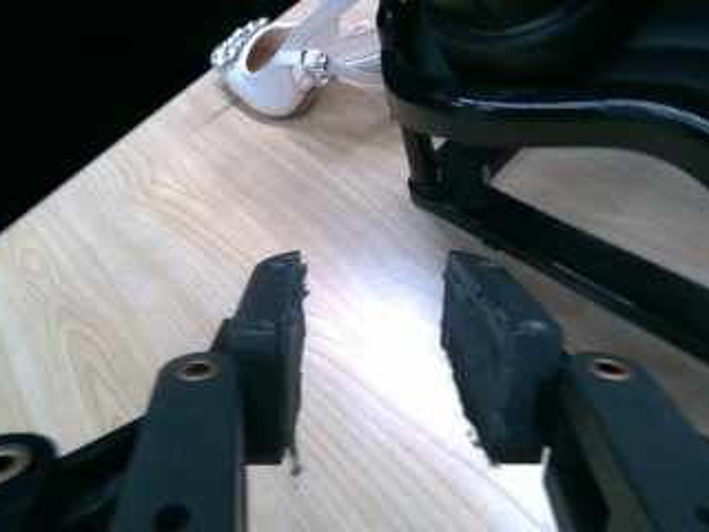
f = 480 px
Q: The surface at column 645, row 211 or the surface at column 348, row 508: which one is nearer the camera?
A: The surface at column 348, row 508
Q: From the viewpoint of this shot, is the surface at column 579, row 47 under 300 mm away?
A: Yes
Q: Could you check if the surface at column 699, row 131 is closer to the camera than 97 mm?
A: No
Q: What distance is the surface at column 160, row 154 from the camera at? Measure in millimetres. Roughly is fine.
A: ~428 mm
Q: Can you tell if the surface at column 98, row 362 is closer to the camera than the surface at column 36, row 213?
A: Yes
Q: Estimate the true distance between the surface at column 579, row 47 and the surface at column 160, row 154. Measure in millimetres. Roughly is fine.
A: ~364 mm
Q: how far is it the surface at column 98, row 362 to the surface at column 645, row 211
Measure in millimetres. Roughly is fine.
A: ~345 mm
